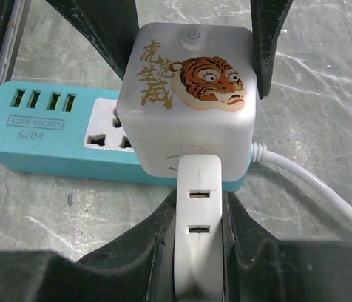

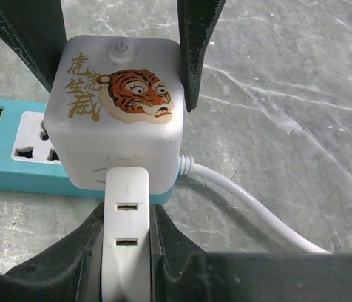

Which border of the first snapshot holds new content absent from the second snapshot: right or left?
Left
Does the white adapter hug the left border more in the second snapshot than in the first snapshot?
Yes
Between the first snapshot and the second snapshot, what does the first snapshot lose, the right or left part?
Right
